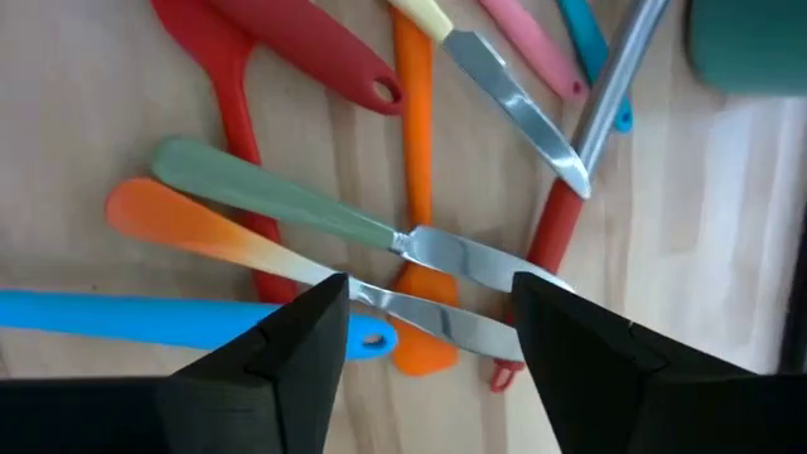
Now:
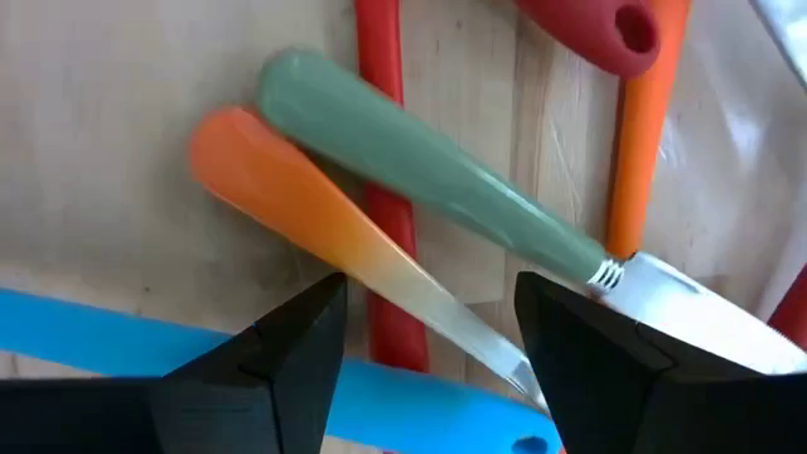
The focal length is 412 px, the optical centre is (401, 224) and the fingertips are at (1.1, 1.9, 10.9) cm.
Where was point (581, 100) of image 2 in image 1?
[378, 130]
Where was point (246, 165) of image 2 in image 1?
[149, 213]
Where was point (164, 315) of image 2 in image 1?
[112, 292]
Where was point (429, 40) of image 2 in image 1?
[268, 104]
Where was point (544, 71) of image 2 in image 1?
[350, 116]
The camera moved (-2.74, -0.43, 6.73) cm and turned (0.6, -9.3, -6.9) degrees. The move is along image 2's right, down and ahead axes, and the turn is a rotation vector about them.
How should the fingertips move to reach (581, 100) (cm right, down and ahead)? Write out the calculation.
In image 1: (378, 130)
Lens distortion: small
Without the rotation = (378, 130) rotated by (-0.6, 9.3, 6.9) degrees = (456, 136)
Parallax in x = 456 - 581 = -125 px
Pixels from centre = 456 - 401 = 55 px
Depth = (focal length · move right - pixels from centre · move ahead) / parallax = (412 · (-2.74) - 55 · 6.73) / (-125) = (-1128.88 - 370.15) / (-125) = -1499.03 / (-125) = 12.0 cm
Right of the camera = (x - centre x) · depth / focal length = (581 - 401) · 12.0 / 412 = 5.2 cm
Down from the camera = (y - centre y) · depth / focal length = (100 - 224) · 12.0 / 412 = -3.6 cm
Offset = (right, down, depth) - fingertips = (5.2, -3.6, 12.0) - (1.1, 1.9, 10.9) = (4.1, -5.5, 1.1) cm
Would closing now pinch that exact spot? no
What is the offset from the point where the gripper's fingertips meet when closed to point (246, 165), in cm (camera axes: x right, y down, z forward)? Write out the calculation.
In image 1: (149, 213)
Lens distortion: too large to triangulate
Depth ≈ 8.9 cm
Right of the camera = (x - centre x) · depth / focal length = (246 - 401) · 8.9 / 412 = -3.3 cm
Down from the camera = (y - centre y) · depth / focal length = (165 - 224) · 8.9 / 412 = -1.3 cm
Offset = (right, down, depth) - fingertips = (-3.3, -1.3, 8.9) - (1.1, 1.9, 10.9) = (-4.4, -3.2, -2.0) cm
Would closing now pinch that exact spot? no
